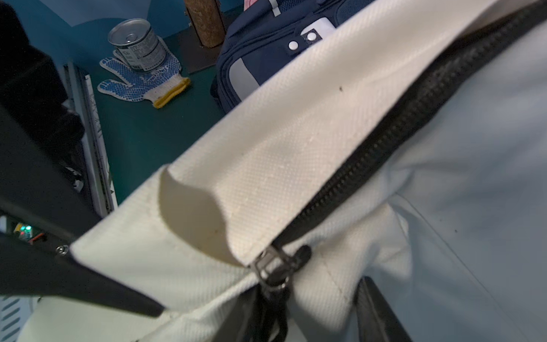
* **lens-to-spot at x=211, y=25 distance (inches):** 20
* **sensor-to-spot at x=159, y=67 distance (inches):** 21
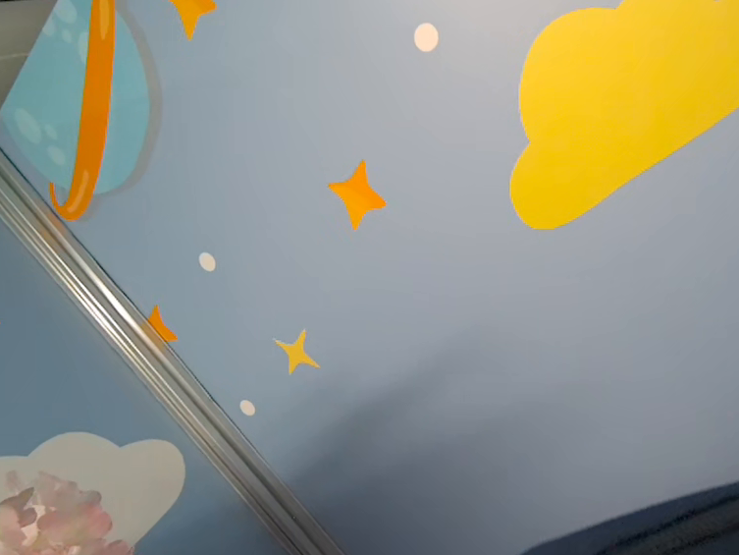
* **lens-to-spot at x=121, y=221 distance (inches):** 32
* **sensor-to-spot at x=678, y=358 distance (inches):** 21
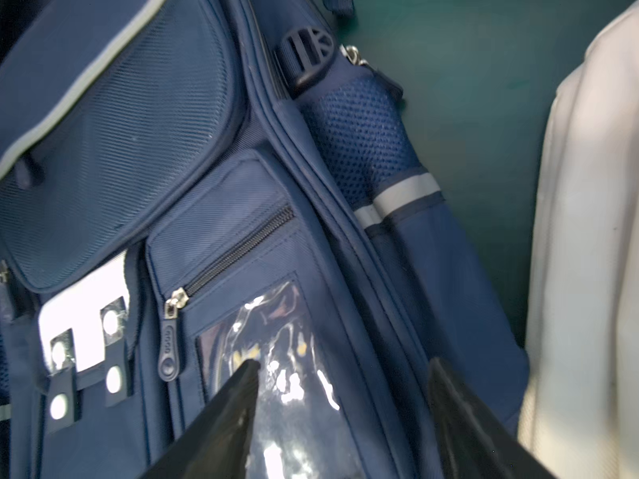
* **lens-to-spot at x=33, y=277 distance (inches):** 8
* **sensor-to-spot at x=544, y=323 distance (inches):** 5
